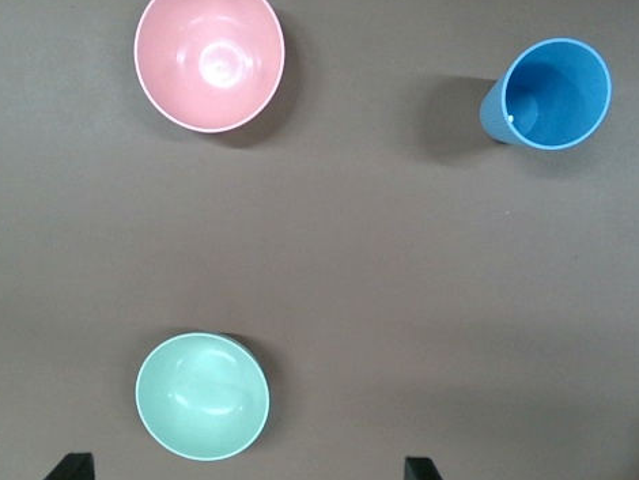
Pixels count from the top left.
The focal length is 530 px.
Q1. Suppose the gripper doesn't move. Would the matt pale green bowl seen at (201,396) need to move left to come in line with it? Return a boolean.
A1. False

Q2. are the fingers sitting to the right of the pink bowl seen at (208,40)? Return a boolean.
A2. True

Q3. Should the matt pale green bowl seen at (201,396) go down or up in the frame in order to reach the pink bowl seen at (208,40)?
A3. up

